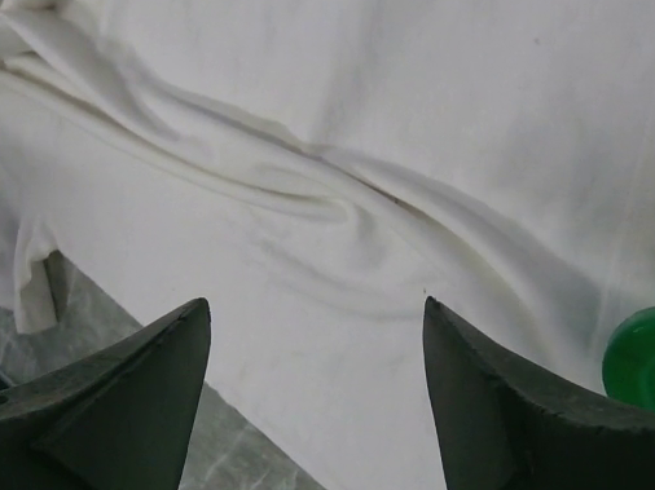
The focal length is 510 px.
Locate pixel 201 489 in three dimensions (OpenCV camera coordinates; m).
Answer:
(-0.097, 0.187, 0.388)

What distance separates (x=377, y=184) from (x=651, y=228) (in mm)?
113

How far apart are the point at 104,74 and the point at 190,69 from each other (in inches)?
2.73

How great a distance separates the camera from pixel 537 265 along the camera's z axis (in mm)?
208

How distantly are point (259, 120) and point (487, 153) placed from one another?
0.126 m

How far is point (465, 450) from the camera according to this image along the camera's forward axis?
0.100m

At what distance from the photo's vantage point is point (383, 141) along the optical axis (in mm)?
237

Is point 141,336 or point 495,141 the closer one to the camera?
point 141,336

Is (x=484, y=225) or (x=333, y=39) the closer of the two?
(x=484, y=225)

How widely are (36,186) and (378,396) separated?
342 millimetres

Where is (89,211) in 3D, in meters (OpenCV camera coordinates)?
(-0.182, -0.026, 0.391)

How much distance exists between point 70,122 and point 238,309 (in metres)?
0.198

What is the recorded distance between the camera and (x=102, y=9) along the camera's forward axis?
336mm

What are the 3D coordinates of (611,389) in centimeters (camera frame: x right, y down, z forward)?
(8.2, 4.2, 14.4)

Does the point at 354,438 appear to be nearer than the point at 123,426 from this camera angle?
No

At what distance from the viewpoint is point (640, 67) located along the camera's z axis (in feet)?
0.572

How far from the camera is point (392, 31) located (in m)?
0.223

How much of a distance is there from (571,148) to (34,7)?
0.350 metres

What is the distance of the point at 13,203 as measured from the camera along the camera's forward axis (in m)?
0.461

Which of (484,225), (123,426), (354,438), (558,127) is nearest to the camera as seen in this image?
(123,426)

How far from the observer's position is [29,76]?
0.397 meters

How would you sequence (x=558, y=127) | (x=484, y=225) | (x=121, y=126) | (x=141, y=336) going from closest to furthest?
(x=141, y=336)
(x=558, y=127)
(x=484, y=225)
(x=121, y=126)

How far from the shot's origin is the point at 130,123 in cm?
30.7
